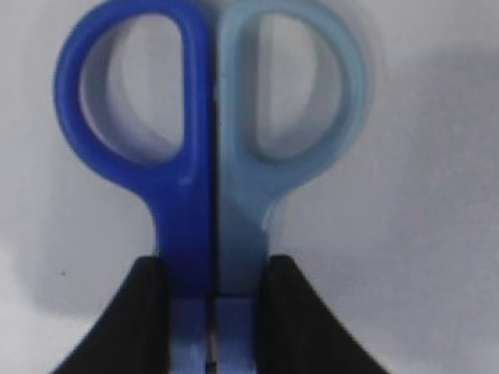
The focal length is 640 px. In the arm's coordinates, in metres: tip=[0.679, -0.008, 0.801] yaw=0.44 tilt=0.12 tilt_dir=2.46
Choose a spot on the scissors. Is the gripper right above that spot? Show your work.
Scissors: pixel (213, 140)
Where the gripper would land: (209, 275)
Error right in the image ≈ 0.000 m
Error up in the image ≈ 0.026 m
Image right, in the arm's axes = (cos(yaw), sin(yaw)) = (cos(0.44), sin(0.44)) = (0.905, 0.426)
Image up, in the arm's axes = (-sin(yaw), cos(yaw)) = (-0.426, 0.905)
Move = error right * image right + error up * image up = 0.000 * (0.905, 0.426) + 0.026 * (-0.426, 0.905) = (-0.011, 0.024) m
Target = tip + move = (0.679, -0.008) + (-0.011, 0.024) = (0.668, 0.016) m
Length of the move = sqrt((-0.011)^2 + 0.024^2) = 0.026 m
Lined up (within 0.02 m)? 0.026 >= 0.02, so no
